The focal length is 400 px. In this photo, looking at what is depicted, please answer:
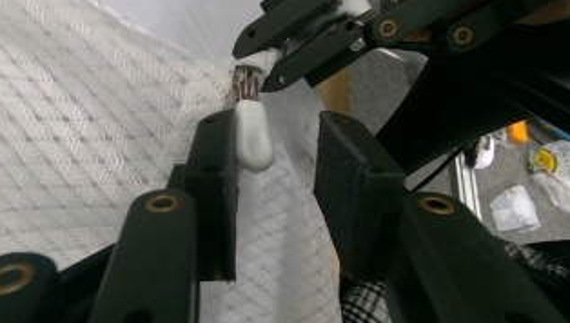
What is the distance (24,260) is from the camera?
0.188ft

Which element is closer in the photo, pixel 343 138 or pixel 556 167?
pixel 343 138

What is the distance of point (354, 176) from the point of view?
84 mm

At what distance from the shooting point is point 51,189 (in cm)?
12.7

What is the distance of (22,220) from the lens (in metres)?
0.12

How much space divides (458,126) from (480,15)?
0.666 feet

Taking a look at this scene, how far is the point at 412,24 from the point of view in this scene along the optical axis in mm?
144

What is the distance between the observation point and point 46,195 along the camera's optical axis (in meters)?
0.13

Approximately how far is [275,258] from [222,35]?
11.5 centimetres

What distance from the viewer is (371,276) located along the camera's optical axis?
0.283ft

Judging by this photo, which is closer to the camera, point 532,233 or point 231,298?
point 231,298

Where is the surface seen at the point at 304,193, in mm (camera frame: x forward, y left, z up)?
(165, -7, -13)

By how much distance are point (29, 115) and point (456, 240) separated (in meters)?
0.13

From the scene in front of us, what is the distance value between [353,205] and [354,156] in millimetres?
10

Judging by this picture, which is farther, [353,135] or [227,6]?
[227,6]

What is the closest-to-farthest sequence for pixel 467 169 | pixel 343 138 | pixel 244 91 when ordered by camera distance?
1. pixel 343 138
2. pixel 244 91
3. pixel 467 169

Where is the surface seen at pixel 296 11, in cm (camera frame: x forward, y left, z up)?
(13.9, -0.4, 5.3)

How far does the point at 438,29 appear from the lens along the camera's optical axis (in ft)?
0.49

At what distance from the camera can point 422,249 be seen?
2.64 inches

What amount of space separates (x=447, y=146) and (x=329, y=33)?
0.830 ft

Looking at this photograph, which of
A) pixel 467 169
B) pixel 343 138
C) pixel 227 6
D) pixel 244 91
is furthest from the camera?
pixel 467 169

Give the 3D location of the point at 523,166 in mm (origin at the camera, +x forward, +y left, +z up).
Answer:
(1222, -700, -13)

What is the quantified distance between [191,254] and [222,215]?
0.02 m
